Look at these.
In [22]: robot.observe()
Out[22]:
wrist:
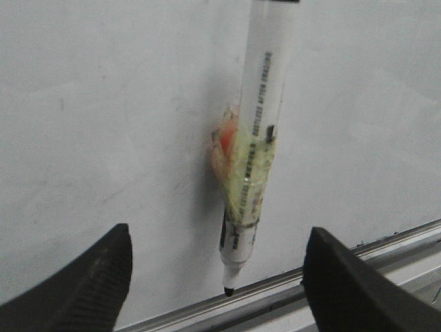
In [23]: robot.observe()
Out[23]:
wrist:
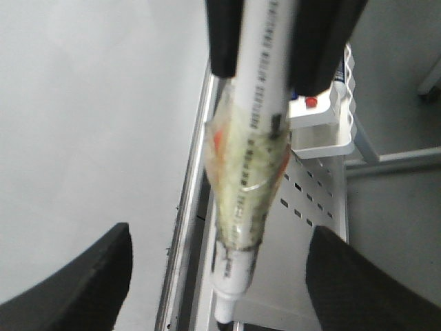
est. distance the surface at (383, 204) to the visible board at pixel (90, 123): 94.7 centimetres.
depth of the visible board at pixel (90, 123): 21.9 centimetres.
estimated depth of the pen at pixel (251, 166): 9.0 centimetres.
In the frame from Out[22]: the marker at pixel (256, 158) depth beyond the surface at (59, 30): 2.2 centimetres.
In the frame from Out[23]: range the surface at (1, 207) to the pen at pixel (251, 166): 14.4 centimetres.
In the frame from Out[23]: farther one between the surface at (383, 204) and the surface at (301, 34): The surface at (383, 204).
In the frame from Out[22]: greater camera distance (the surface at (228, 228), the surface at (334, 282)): The surface at (228, 228).
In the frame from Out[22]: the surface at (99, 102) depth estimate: 11.9 centimetres.
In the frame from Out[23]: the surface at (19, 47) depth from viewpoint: 19.0 centimetres.
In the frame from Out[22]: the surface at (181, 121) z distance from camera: 13.5 centimetres.
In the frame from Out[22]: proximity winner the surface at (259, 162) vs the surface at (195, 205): The surface at (259, 162).
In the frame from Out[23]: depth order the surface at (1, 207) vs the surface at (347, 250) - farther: The surface at (1, 207).
